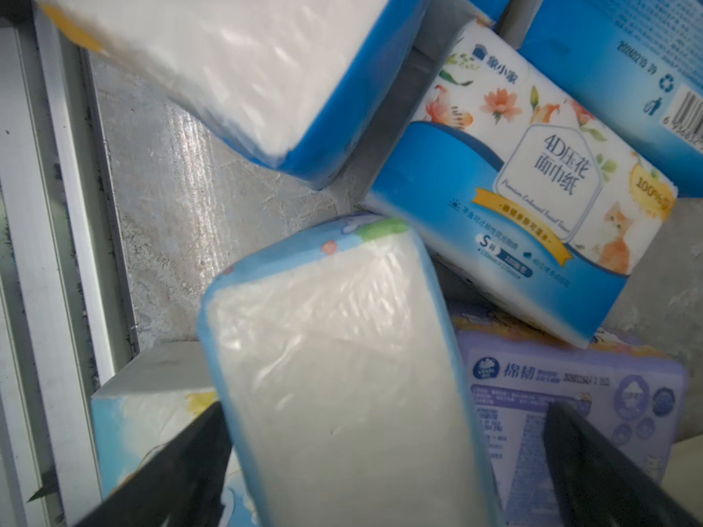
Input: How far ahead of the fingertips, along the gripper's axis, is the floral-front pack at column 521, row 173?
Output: 8.3 cm more.
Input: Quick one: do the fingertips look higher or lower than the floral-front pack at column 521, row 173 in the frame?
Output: In the frame, the fingertips appear lower than the floral-front pack at column 521, row 173.
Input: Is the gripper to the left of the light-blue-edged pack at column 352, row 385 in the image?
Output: No
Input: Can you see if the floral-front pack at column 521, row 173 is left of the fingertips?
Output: No
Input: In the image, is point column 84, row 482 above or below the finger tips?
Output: In the image, point column 84, row 482 is below the finger tips.
